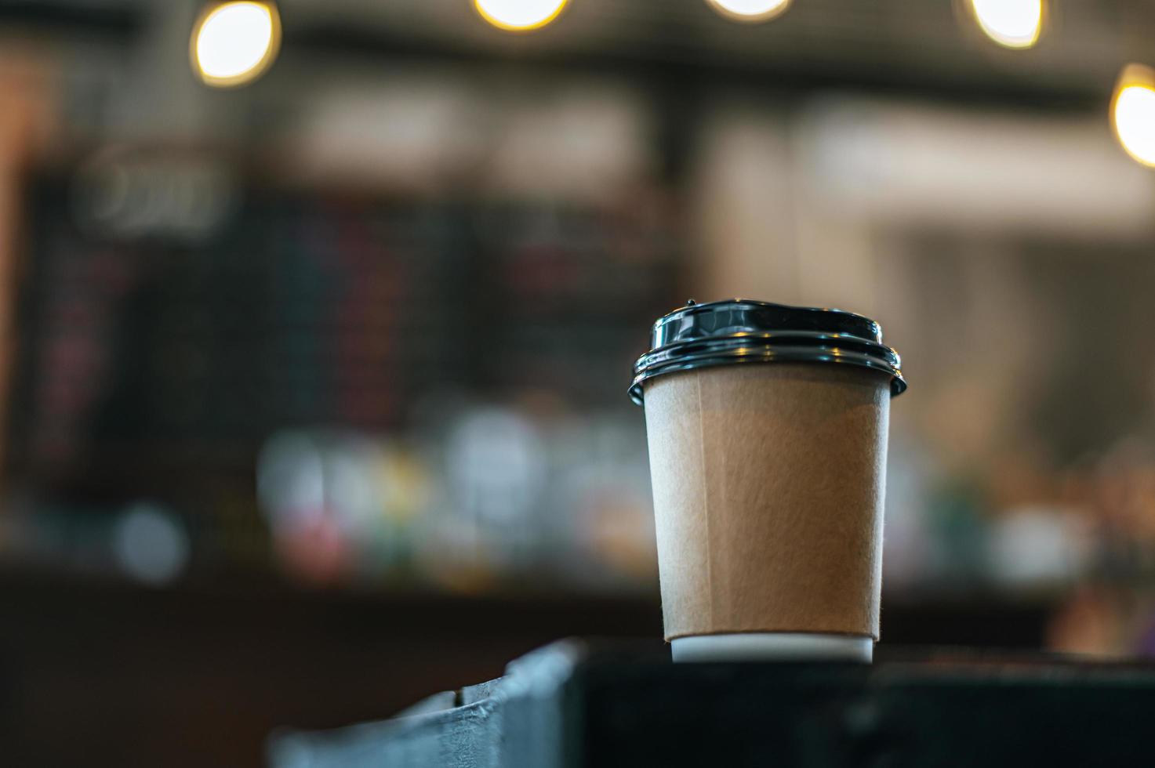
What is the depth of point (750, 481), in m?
0.714
